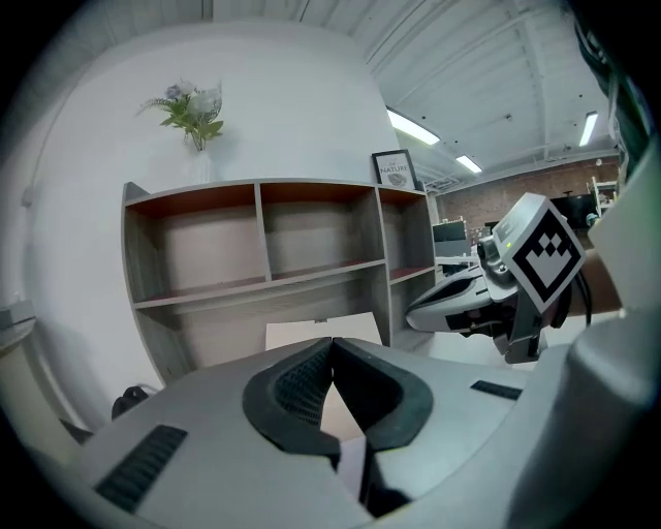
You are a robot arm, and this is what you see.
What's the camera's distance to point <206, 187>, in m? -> 0.249m
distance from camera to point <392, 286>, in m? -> 0.635m
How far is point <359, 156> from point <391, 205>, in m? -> 0.244m
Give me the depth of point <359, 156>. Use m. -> 0.563m
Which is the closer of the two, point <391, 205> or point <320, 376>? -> point <320, 376>
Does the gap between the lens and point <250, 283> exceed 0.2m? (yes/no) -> yes
